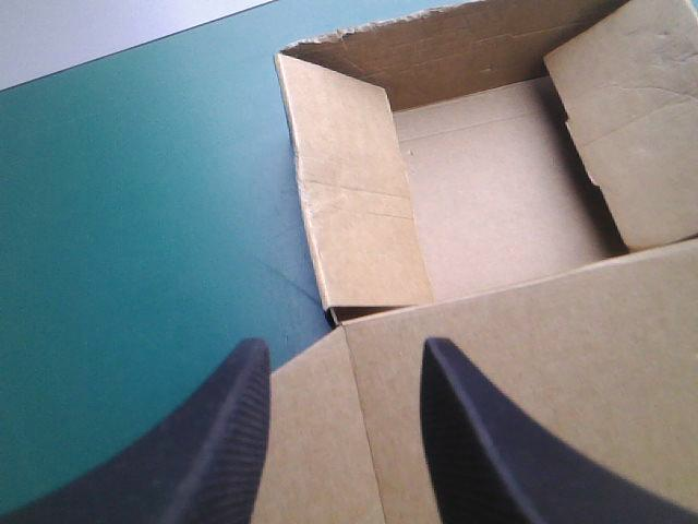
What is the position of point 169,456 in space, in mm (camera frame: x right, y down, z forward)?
(-23, 30, 73)

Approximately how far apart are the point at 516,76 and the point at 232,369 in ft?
1.415

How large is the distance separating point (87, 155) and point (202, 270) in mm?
149

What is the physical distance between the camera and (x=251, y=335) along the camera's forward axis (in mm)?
411

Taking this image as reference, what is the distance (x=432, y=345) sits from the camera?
115 mm

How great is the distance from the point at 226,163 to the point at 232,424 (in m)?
0.396

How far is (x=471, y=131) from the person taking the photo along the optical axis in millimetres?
465

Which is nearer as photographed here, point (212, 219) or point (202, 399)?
point (202, 399)

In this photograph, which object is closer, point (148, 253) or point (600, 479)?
point (600, 479)

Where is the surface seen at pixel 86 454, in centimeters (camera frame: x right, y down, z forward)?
(-18.2, 15.5, 38.5)

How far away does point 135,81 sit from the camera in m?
0.491

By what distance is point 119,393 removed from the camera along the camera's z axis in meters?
0.398

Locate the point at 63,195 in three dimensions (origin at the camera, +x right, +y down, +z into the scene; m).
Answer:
(-0.234, -0.033, 0.454)

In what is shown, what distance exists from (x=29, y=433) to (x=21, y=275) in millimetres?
121

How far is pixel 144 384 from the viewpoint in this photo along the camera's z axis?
15.76 inches

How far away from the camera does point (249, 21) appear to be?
0.512 m

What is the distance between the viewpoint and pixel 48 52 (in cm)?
52.7

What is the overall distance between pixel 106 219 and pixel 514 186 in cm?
33.7

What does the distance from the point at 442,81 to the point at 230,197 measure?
19.9cm

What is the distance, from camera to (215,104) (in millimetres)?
481
